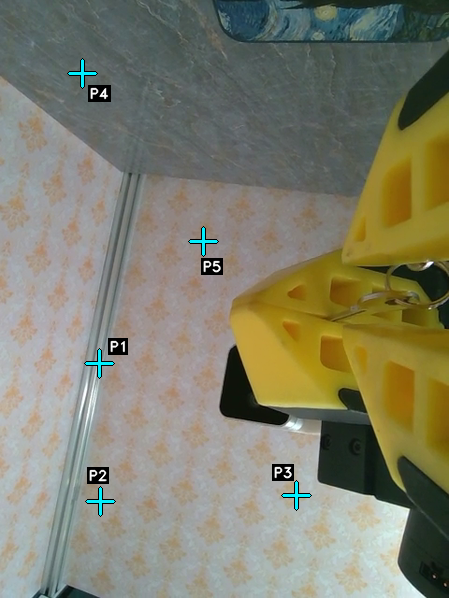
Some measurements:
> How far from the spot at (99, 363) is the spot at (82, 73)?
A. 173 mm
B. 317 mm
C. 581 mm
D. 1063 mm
C
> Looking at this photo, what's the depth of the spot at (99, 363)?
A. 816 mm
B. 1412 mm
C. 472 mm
A
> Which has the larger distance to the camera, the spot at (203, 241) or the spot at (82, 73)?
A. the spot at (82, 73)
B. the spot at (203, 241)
B
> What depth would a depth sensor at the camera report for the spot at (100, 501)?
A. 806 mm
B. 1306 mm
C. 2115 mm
A
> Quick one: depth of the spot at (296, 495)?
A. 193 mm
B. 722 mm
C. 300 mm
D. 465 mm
B
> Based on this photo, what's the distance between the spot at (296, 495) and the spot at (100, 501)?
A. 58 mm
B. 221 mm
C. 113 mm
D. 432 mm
D
